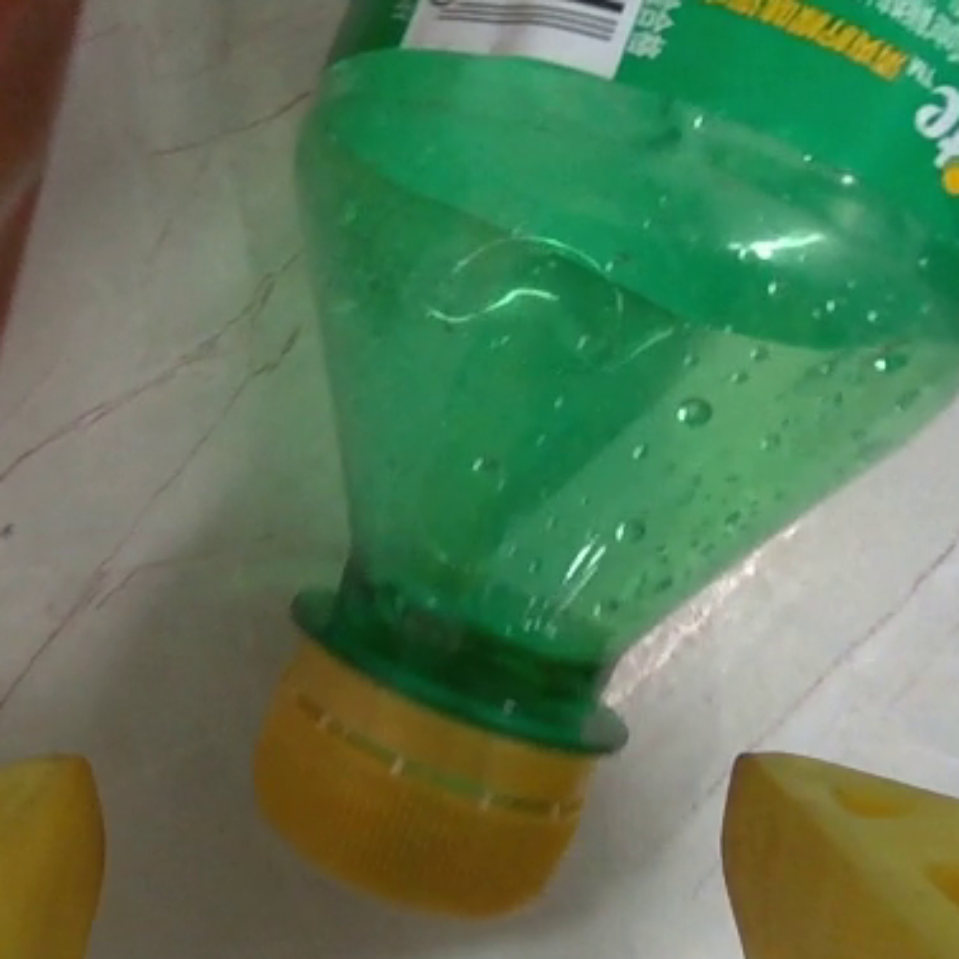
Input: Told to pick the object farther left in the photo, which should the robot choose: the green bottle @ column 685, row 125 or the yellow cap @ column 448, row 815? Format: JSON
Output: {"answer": "the yellow cap"}
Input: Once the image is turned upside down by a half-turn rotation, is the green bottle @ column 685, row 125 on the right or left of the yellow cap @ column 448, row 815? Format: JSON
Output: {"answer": "left"}
